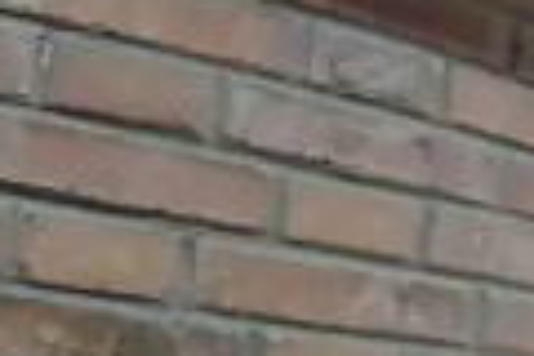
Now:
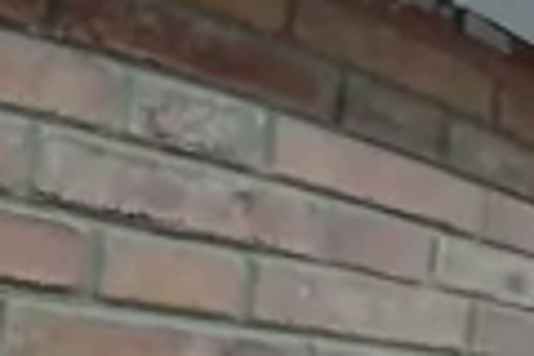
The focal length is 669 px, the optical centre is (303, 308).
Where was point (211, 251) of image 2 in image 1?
[389, 196]
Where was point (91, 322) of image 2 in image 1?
[275, 262]
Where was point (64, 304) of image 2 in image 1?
[251, 245]
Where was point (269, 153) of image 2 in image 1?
[445, 101]
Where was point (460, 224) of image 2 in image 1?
out of view
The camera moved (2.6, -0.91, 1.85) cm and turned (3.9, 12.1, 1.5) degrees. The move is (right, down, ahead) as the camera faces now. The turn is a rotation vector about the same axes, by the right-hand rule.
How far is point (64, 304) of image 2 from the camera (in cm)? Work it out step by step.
Match in image 1: (251, 245)
Lens distortion: too large to triangulate
Estimated depth: about 44.6 cm
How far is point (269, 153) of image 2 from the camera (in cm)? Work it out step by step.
Match in image 1: (445, 101)
Lens distortion: too large to triangulate
Estimated depth: about 52.6 cm
